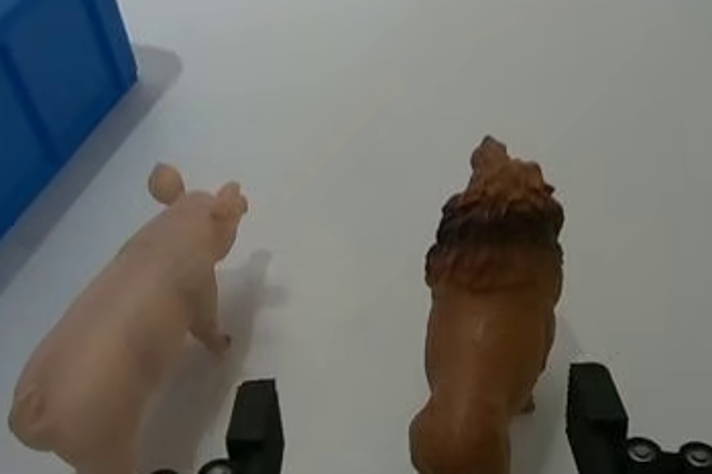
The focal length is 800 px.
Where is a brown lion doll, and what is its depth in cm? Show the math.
Pixel: (497, 255)
Edges: (426, 346), (545, 357)
Apparent size = sqrt((545 - 426)^2 + (357 - 346)^2) = 120 px
Actual size ≈ 2.7 cm
Depth = focal length * actual size / apparent size = 800 * 2.7 / 120 = 18.0 cm
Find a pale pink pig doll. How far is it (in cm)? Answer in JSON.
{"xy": [94, 371], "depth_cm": 18.5}
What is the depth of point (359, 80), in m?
0.34
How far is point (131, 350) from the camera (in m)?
0.19
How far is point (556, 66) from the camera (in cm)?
34.0
